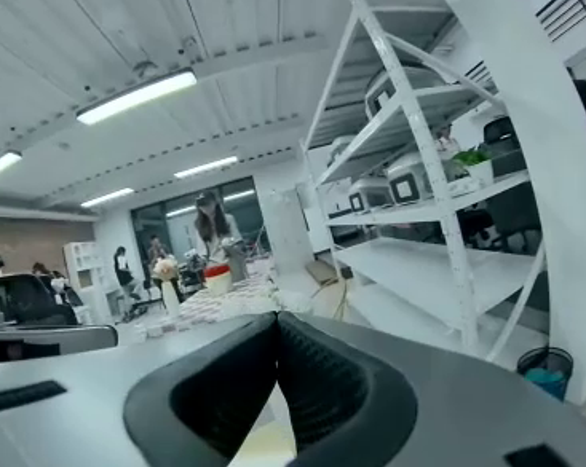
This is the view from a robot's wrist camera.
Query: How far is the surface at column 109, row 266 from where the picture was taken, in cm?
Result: 446.9
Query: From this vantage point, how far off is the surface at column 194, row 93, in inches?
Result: 96.8
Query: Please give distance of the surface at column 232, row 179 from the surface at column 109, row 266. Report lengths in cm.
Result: 332.8
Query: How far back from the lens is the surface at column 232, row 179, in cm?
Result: 487.8
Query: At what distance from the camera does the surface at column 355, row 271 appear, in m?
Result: 2.769
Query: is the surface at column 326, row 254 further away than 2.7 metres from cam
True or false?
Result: true
